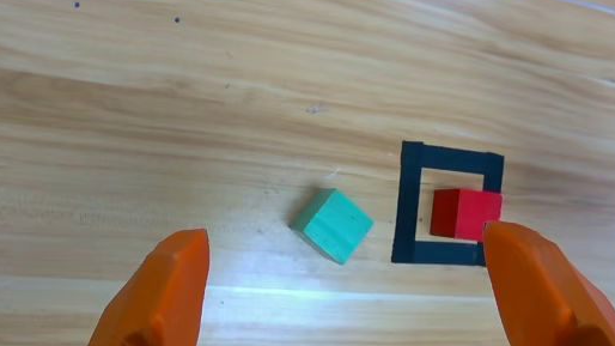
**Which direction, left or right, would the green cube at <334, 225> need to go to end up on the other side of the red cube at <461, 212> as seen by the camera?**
Right.

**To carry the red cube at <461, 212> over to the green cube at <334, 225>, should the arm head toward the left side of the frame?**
Yes.

